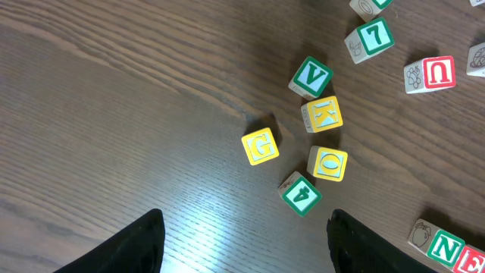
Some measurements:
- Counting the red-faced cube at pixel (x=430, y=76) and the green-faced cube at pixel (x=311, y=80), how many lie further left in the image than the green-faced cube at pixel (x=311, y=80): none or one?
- none
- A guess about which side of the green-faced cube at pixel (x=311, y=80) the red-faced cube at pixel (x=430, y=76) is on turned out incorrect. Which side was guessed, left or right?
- left
